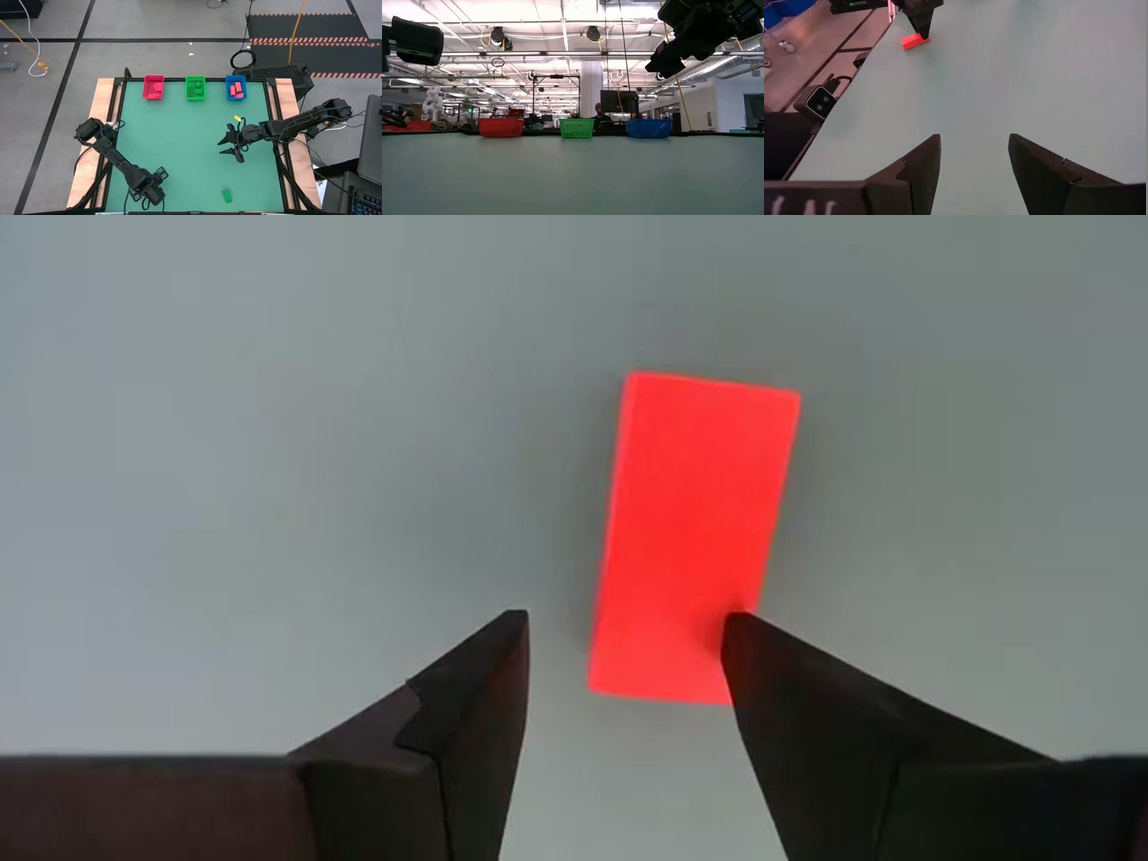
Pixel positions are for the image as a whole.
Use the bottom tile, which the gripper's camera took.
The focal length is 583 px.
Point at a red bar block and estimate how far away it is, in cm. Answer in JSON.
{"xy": [697, 538], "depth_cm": 11.2}
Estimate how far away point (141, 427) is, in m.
0.13
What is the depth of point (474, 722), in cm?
6.8
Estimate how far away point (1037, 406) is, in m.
0.12
